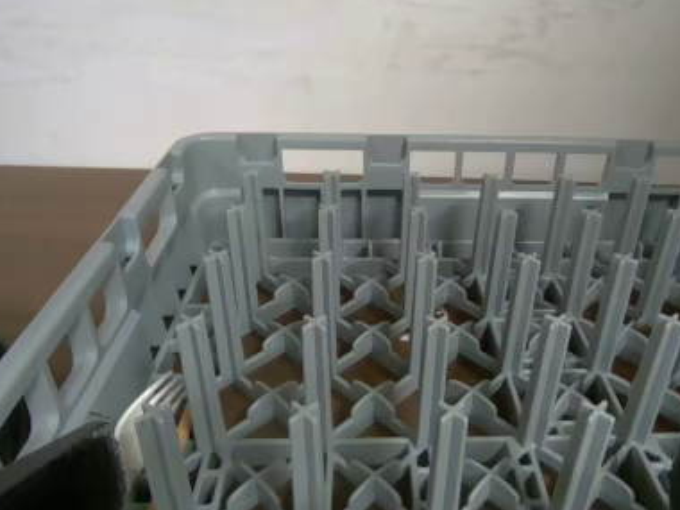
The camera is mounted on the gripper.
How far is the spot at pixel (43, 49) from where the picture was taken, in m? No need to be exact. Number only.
0.59
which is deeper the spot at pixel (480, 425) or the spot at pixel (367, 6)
spot at pixel (367, 6)
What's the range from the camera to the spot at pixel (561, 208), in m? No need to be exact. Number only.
0.41
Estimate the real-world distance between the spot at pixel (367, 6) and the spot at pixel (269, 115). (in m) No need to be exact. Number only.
0.15
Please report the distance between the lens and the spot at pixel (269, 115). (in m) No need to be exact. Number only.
0.61
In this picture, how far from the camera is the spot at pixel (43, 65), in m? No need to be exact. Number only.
0.60
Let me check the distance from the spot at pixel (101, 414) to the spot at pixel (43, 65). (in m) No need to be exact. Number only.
0.45
